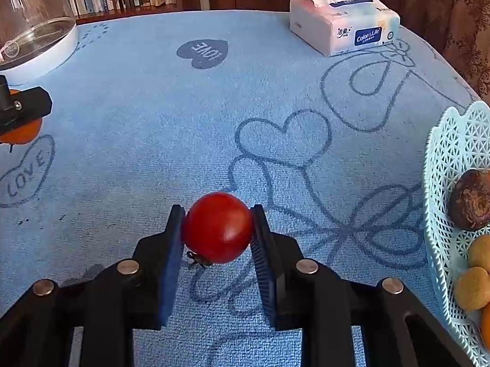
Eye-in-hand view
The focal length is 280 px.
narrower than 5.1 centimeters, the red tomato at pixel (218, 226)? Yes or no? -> yes
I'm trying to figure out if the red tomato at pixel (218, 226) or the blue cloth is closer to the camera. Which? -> the red tomato
